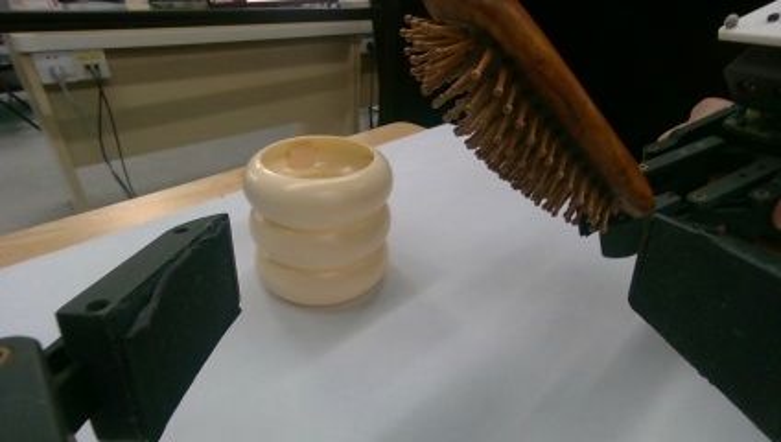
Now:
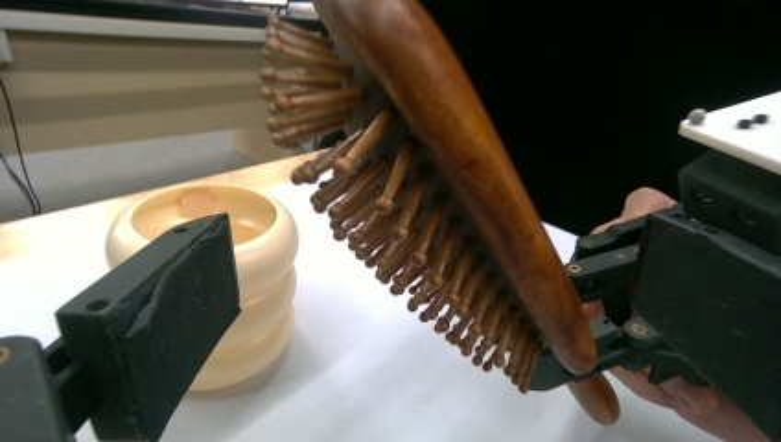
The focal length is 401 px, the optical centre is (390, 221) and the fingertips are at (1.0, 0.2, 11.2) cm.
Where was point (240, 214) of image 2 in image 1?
[337, 163]
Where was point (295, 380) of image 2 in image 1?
[394, 300]
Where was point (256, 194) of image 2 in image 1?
[354, 143]
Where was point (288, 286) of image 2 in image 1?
[384, 221]
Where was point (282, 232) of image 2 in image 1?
[378, 170]
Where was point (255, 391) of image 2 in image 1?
[361, 308]
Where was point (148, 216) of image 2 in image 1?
[270, 163]
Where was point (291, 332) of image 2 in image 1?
[387, 264]
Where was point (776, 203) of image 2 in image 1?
out of view
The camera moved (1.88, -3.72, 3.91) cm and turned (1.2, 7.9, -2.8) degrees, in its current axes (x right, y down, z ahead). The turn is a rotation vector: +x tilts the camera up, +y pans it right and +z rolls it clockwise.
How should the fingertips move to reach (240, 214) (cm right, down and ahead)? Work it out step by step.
Same point in image 1: (337, 163)
Lens distortion: small
With the camera's turn undone = (337, 163) rotated by (-1.2, -7.9, 2.8) degrees = (282, 166)
Parallax in y = 166 - 214 = -48 px
Pixels from centre = 166 - 221 = -55 px
Depth = (focal length × move down - pixels from centre × move ahead) / parallax = (401 × (-3.72) - (-55) × 3.91) / (-48) = (-1491.72 - (-215.05)) / (-48) = -1276.67 / (-48) = 26.6 cm
Right of the camera = (x - centre x) × depth / focal length = (240 - 390) × 26.6 / 401 = -10.0 cm
Down from the camera = (y - centre y) × depth / focal length = (214 - 221) × 26.6 / 401 = -0.5 cm
Offset = (right, down, depth) - fingertips = (-10.0, -0.5, 26.6) - (1.0, 0.2, 11.2) = (-11.0, -0.7, 15.4) cm
Would the fingertips close on that exact spot? no
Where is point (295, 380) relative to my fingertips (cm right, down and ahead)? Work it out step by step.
Same point in image 1: (394, 300)
Lens distortion: small
With the camera's turn undone = (394, 300) rotated by (-1.2, -7.9, 2.8) degrees = (334, 308)
Parallax in y = 308 - 380 = -72 px
Pixels from centre = 308 - 221 = 87 px
Depth = (focal length × move down - pixels from centre × move ahead) / parallax = (401 × (-3.72) - 87 × 3.91) / (-72) = (-1491.72 - 340.17) / (-72) = -1831.89 / (-72) = 25.4 cm
Right of the camera = (x - centre x) × depth / focal length = (295 - 390) × 25.4 / 401 = -6.0 cm
Down from the camera = (y - centre y) × depth / focal length = (380 - 221) × 25.4 / 401 = 10.1 cm
Offset = (right, down, depth) - fingertips = (-6.0, 10.1, 25.4) - (1.0, 0.2, 11.2) = (-7.0, 9.9, 14.2) cm
Would the fingertips close on that exact spot? no
